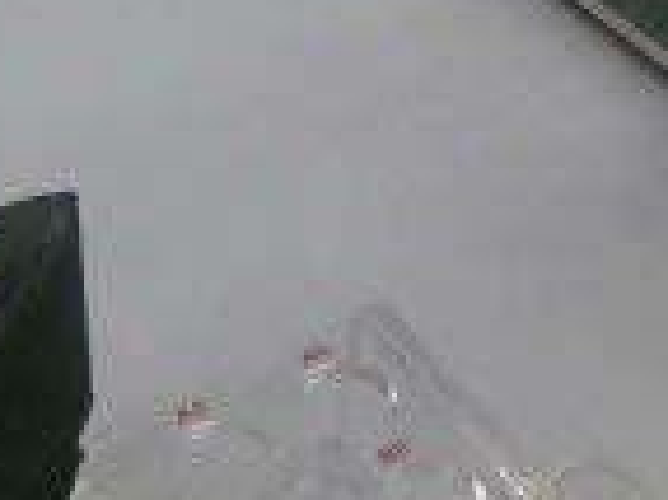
From the camera, how far is the spot at pixel (376, 58)? Reply in plain English.
In camera coordinates, the spot at pixel (376, 58) has a depth of 0.373 meters.
From the camera, how far is the spot at pixel (660, 100)? Reply in plain English.
The distance from the camera to the spot at pixel (660, 100) is 0.371 meters.
What's the z-distance of the spot at pixel (404, 478) from the camera? Reply in plain English.
The distance between the camera and the spot at pixel (404, 478) comes out to 0.165 meters.
I'd like to know the distance between the spot at pixel (133, 235) and the spot at pixel (30, 226). Reply in plain English.
From the spot at pixel (133, 235) to the spot at pixel (30, 226) it is 0.213 meters.
